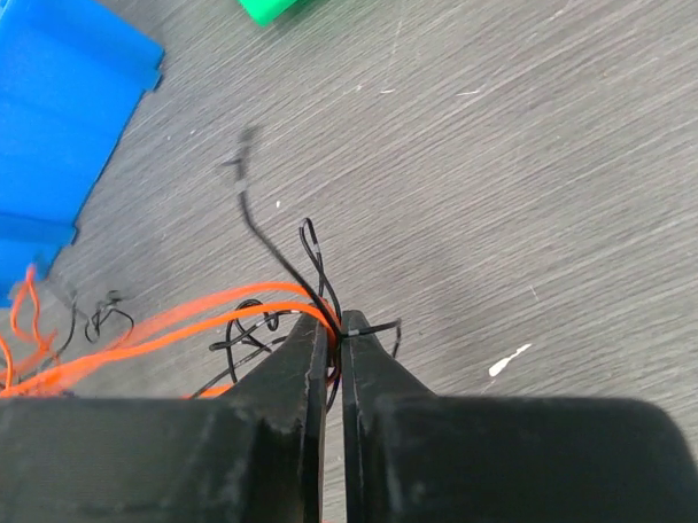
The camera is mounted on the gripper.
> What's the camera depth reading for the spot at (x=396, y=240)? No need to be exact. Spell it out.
Twenty-eight centimetres.
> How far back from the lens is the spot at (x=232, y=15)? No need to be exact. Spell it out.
Thirty-four centimetres.
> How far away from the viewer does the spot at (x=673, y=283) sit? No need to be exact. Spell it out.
Twenty-three centimetres.
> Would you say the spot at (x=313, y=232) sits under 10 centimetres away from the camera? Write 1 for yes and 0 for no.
0
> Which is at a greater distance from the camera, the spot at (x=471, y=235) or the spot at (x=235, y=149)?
The spot at (x=235, y=149).
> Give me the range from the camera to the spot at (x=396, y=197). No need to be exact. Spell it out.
Twenty-eight centimetres.
